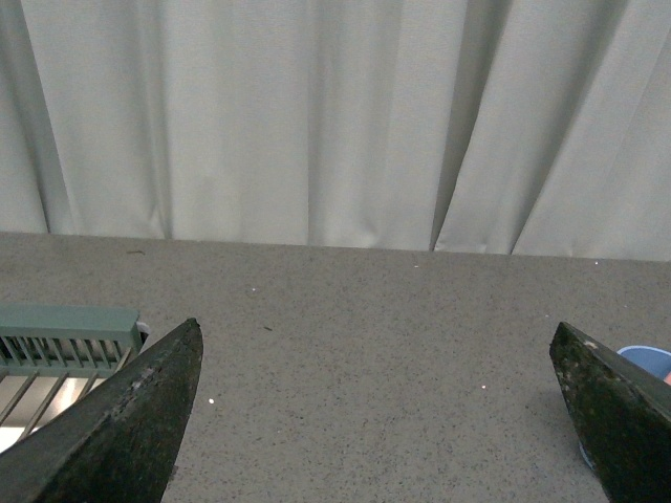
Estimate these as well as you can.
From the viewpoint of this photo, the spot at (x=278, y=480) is 34.8 cm away.
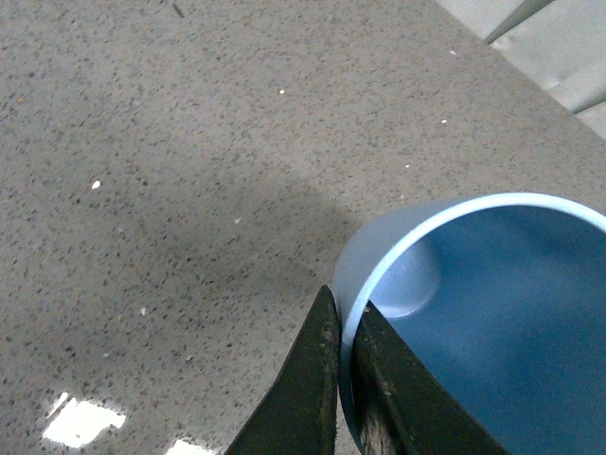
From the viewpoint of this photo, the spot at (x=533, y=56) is 36.4 cm away.
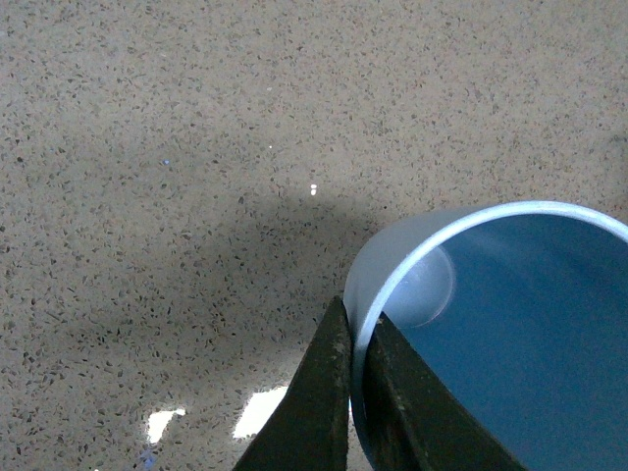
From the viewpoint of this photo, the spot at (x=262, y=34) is 23.5 cm away.
